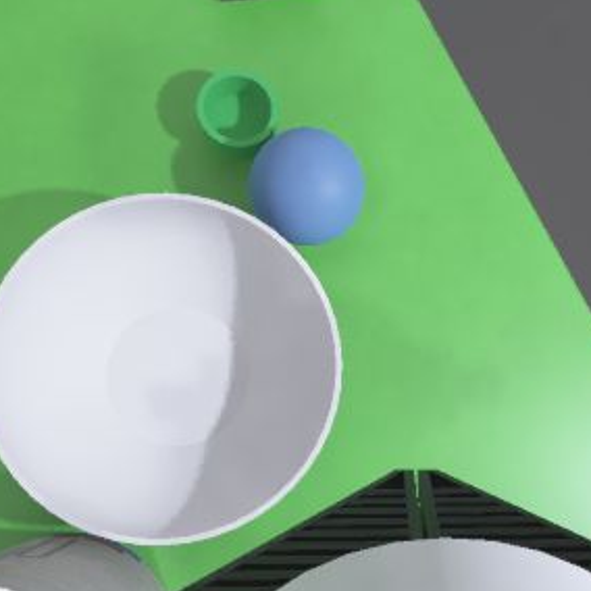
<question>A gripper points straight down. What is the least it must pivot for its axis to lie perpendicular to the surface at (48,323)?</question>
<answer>47°</answer>
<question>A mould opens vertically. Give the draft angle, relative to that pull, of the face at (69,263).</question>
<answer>31°</answer>
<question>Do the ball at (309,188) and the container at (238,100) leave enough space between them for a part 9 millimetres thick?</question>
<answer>Nope</answer>
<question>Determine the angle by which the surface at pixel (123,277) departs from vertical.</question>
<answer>52°</answer>
